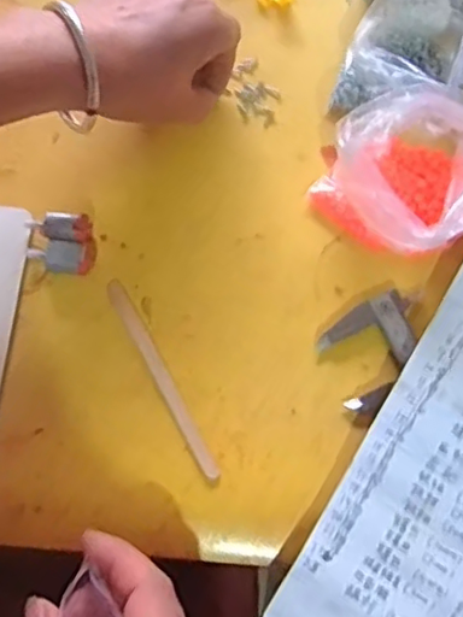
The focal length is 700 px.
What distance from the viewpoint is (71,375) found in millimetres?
397

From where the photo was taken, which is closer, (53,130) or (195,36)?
(195,36)

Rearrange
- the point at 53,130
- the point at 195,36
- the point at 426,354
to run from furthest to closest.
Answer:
1. the point at 53,130
2. the point at 426,354
3. the point at 195,36

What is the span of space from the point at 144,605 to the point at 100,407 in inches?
4.04

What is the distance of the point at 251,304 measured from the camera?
0.42 meters

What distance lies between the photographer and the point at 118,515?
15.17 inches

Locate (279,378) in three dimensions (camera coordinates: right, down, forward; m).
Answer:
(0.026, 0.038, 0.404)

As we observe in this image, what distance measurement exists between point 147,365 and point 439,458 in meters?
0.16

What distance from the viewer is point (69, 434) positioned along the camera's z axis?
0.39 m

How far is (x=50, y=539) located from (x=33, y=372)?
86mm

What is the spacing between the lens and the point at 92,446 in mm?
390

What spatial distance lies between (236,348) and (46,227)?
130 millimetres

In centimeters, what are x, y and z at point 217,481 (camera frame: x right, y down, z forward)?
(-0.8, 8.9, 38.7)

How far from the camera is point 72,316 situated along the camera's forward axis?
40.5 cm

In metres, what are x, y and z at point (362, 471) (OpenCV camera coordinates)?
(0.067, 0.082, 0.381)

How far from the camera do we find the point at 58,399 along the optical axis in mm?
393

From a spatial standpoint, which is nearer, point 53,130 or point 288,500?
point 288,500

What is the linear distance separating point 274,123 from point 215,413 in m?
0.19

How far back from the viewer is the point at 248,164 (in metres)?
0.44

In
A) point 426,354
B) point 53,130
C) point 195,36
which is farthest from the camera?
point 53,130

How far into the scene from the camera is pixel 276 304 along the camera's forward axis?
418 mm

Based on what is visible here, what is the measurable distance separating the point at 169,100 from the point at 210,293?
114 mm
